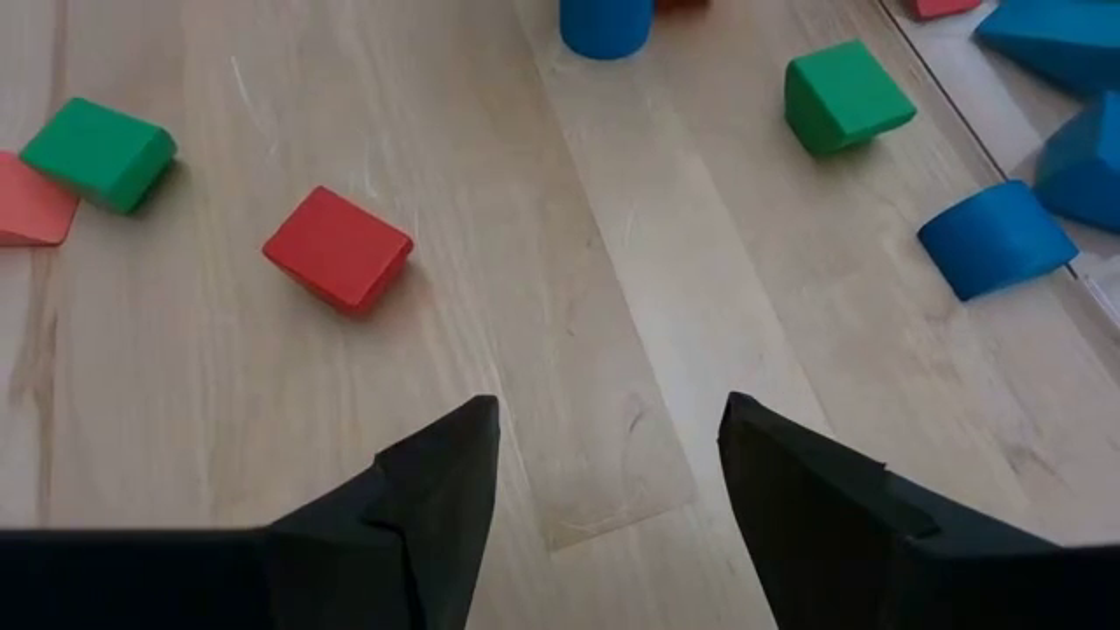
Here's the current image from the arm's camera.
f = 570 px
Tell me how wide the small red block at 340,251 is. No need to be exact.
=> About 0.04 m
